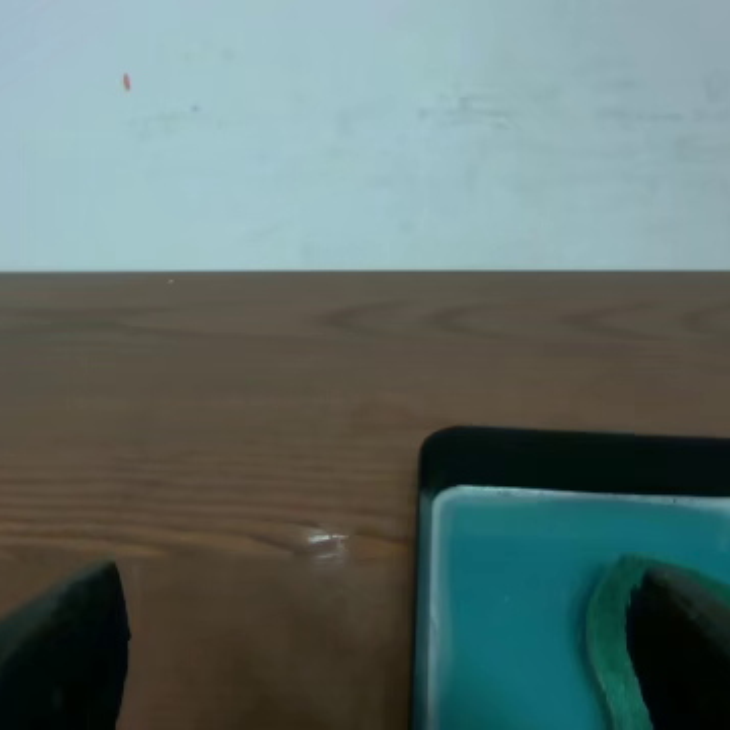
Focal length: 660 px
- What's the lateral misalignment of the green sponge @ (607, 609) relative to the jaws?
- right: 0.094 m
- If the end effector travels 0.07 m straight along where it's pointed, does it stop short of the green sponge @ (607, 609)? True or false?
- true
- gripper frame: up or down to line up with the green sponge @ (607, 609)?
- down
